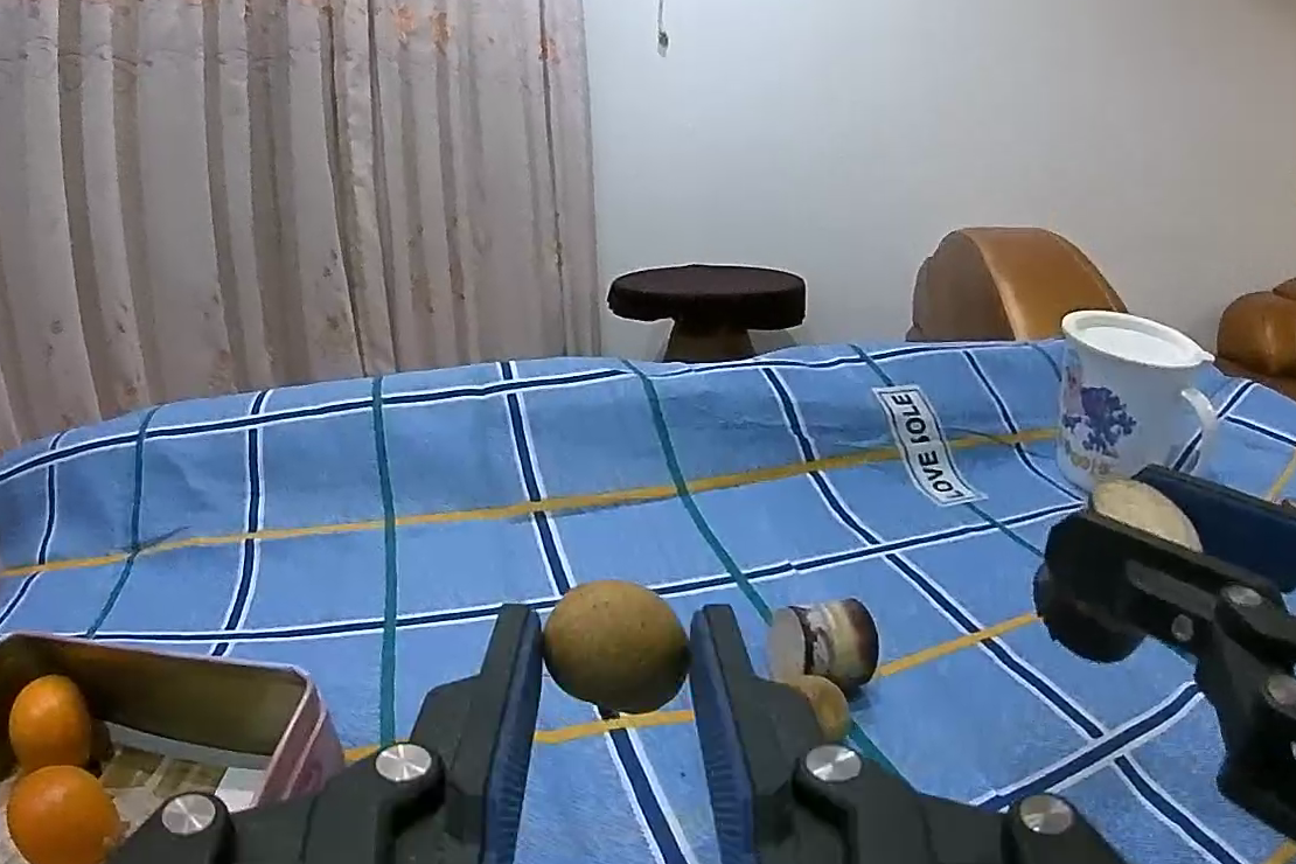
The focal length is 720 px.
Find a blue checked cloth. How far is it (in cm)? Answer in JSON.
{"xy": [352, 530], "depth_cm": 35.6}
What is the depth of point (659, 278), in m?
2.289
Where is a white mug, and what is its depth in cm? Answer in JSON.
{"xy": [1129, 371], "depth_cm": 32.7}
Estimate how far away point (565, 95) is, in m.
2.280
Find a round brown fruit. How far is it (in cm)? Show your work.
Position in the image: (611, 635)
Edges: (616, 580), (616, 711)
Size in pixels = 711 - 580 = 131 px
Physical size ~ 2.4 cm
Depth = focal length * physical size / size in pixels = 720 * 2.4 / 131 = 13.2 cm
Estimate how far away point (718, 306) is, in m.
2.074
